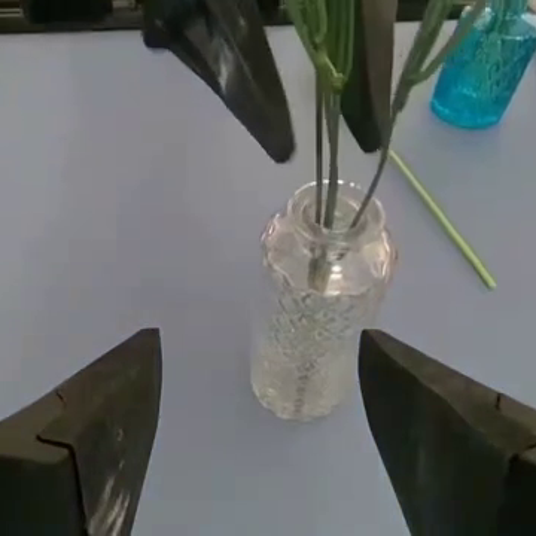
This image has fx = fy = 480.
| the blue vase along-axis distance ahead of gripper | 32.6 centimeters. |
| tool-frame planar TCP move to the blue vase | 20.4 centimeters right / 7.4 centimeters up. |
